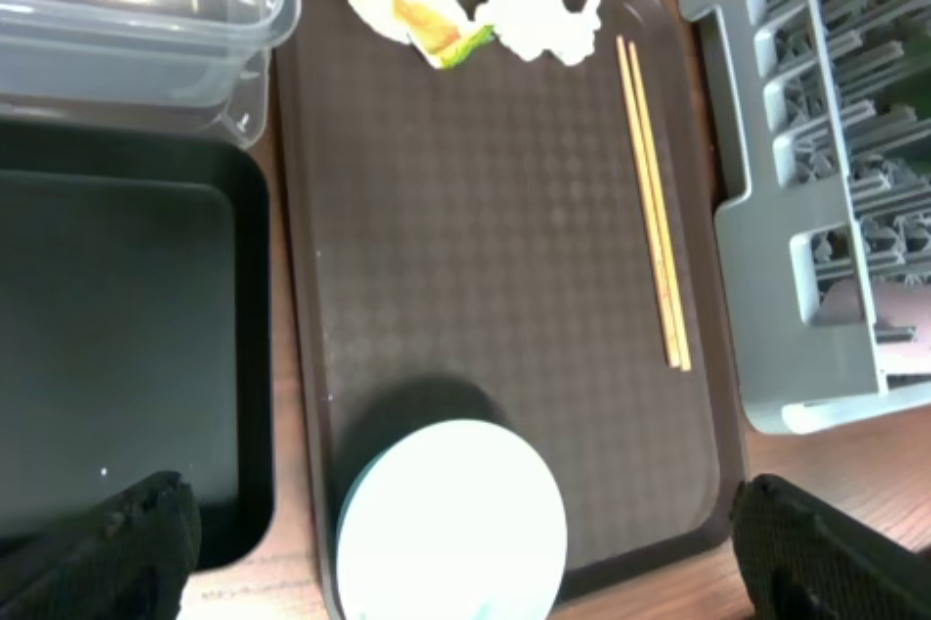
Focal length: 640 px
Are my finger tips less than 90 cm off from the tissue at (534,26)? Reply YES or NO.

YES.

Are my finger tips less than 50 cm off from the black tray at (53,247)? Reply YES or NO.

YES.

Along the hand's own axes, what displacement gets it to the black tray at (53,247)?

18.3 cm left; 3.7 cm down; 18.8 cm forward.

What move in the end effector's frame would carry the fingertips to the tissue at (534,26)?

4.4 cm right; 4.2 cm up; 36.3 cm forward.

